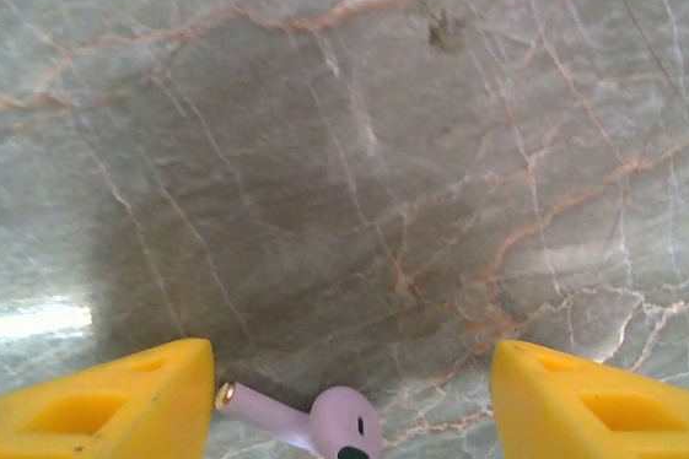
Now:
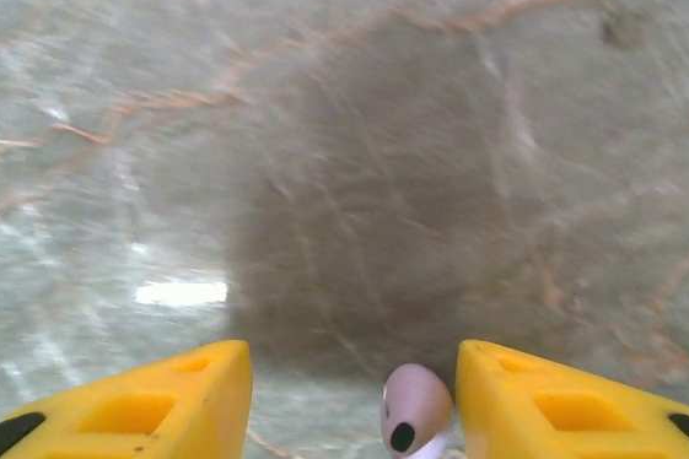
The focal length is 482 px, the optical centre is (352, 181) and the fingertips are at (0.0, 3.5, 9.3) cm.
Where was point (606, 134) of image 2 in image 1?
[438, 129]
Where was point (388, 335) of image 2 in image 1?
[246, 341]
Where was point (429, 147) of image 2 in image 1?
[276, 148]
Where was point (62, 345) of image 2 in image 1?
out of view
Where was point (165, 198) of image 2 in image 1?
out of view
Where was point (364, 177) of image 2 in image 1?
[211, 181]
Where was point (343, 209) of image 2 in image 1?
[191, 216]
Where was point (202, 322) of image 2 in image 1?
[30, 358]
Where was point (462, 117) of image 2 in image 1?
[308, 116]
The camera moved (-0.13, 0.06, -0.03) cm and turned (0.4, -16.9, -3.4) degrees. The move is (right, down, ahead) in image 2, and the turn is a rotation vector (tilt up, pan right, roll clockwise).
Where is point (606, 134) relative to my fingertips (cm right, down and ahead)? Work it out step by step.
Same point in image 1: (438, 129)
Lens distortion: small
Corrected for the turn = (438, 129) rotated by (-0.4, 16.9, 3.4) degrees = (601, 137)
Parallax in x = 601 - 606 = -5 px, too small to triangulate
Depth by eye ≈ 8.2 cm
Right of the camera = (x - centre x) × depth / focal length = (606 - 352) × 8.2 / 482 = 4.3 cm
Down from the camera = (y - centre y) × depth / focal length = (134 - 181) × 8.2 / 482 = -0.8 cm
From the fingertips = (right, down, depth) - fingertips = (4.3, -0.8, 8.2) - (0.0, 3.5, 9.3) = (4.3, -4.3, -1.1) cm
Would closing now pinch that exact spot? no
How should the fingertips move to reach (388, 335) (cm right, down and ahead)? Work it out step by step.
Same point in image 1: (246, 341)
Lens distortion: small
Corrected for the turn = (246, 341) rotated by (-0.4, 16.9, 3.4) degrees = (381, 339)
Parallax in x = 381 - 388 = -7 px, too small to triangulate
Depth by eye ≈ 9.6 cm
Right of the camera = (x - centre x) × depth / focal length = (388 - 352) × 9.6 / 482 = 0.7 cm
Down from the camera = (y - centre y) × depth / focal length = (335 - 181) × 9.6 / 482 = 3.1 cm
From the fingertips = (right, down, depth) - fingertips = (0.7, 3.1, 9.6) - (0.0, 3.5, 9.3) = (0.7, -0.4, 0.3) cm
Would closing now pinch that exact spot? yes
